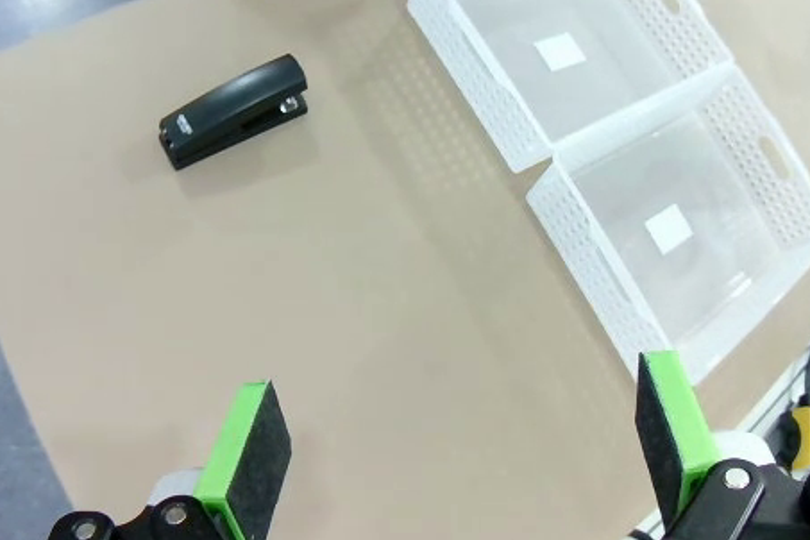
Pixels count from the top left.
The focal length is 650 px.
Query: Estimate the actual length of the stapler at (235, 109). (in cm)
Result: 11.7
